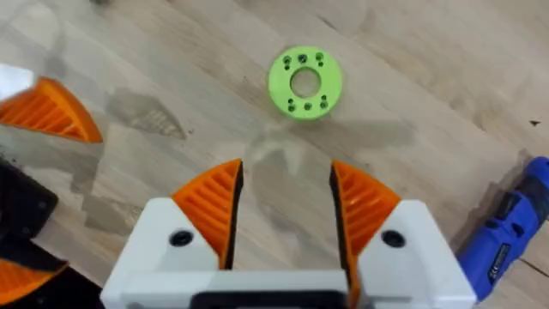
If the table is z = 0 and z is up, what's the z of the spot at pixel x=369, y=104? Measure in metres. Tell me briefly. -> It's 0.000 meters up.
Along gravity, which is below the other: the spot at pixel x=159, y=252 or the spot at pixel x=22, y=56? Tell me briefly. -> The spot at pixel x=22, y=56 is lower.
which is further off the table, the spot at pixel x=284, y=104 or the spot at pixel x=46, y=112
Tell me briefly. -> It's the spot at pixel x=46, y=112.
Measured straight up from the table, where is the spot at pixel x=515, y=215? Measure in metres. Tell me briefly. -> Its height is 0.033 meters.
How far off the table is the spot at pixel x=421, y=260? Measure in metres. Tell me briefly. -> Its height is 0.322 meters.
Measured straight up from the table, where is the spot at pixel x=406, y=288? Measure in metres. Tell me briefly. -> It's 0.329 meters up.
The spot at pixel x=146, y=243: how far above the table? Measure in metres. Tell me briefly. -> It's 0.318 meters up.
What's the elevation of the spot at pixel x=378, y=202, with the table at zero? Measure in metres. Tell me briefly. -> Its height is 0.297 meters.
